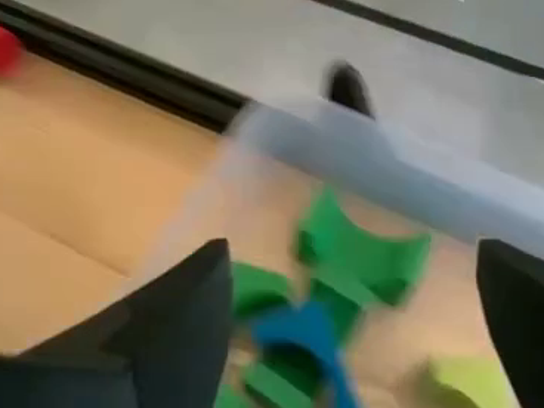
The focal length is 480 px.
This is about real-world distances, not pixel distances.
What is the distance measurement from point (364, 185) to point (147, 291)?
0.195m

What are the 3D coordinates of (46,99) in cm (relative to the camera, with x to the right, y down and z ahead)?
(-13.9, -6.5, 30.6)

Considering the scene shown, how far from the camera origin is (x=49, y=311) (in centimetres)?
23.9

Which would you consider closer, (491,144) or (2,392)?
(2,392)

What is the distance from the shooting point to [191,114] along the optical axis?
0.972 ft

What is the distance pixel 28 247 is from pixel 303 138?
0.496 feet

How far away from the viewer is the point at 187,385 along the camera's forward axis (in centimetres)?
8.1

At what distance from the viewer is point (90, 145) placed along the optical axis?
289 mm

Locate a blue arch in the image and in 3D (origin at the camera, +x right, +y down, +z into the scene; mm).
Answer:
(309, 349), at (16, 60, 200)

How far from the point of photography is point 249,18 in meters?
1.653

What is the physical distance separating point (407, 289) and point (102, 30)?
5.342ft

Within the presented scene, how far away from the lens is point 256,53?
5.126ft

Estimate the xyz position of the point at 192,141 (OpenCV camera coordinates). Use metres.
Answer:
(-0.047, -0.038, 0.292)

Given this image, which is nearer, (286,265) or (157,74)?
(286,265)

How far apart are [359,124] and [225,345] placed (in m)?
0.137

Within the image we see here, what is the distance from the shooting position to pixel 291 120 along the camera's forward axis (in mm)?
214

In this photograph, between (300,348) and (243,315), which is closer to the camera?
(300,348)

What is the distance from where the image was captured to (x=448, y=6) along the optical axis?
1.729m
